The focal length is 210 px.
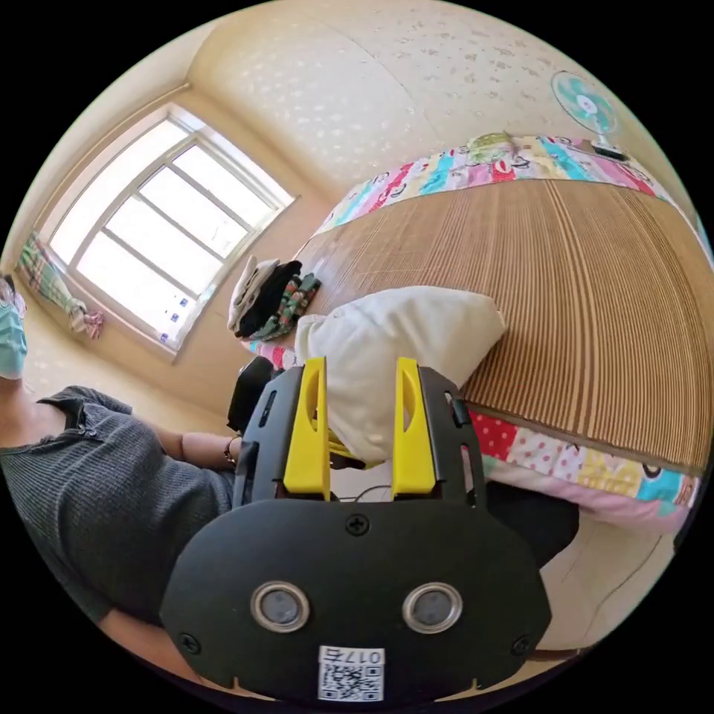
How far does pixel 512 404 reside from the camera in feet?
0.731

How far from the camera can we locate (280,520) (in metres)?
0.044

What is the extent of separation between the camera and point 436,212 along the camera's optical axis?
54.6 cm

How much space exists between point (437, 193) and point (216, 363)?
183.5 cm

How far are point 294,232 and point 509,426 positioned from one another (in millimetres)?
2004

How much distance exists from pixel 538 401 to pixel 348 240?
2.984 feet

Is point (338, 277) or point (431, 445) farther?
point (338, 277)

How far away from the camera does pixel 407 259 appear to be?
0.513m

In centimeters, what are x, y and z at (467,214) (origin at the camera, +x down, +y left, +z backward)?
(-43.0, -32.5, -45.6)

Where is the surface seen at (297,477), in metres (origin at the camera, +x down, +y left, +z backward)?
(0.037, 0.019, -0.061)

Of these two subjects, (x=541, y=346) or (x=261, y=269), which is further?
(x=261, y=269)

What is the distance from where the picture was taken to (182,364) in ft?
4.353

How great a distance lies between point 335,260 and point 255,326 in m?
0.421

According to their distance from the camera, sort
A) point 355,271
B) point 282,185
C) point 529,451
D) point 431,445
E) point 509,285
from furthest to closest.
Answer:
point 282,185 → point 355,271 → point 509,285 → point 529,451 → point 431,445

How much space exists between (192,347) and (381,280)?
1.594 m

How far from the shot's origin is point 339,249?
2.766 ft

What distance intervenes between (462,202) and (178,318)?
6.309 ft

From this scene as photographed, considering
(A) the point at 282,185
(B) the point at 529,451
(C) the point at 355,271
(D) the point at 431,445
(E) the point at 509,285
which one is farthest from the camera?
(A) the point at 282,185

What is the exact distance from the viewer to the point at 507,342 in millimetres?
264

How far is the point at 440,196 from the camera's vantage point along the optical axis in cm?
58.4

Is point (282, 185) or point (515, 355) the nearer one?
point (515, 355)

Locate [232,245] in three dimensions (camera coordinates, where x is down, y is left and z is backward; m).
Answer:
(-1.036, 1.076, -1.472)

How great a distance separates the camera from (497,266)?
333 millimetres
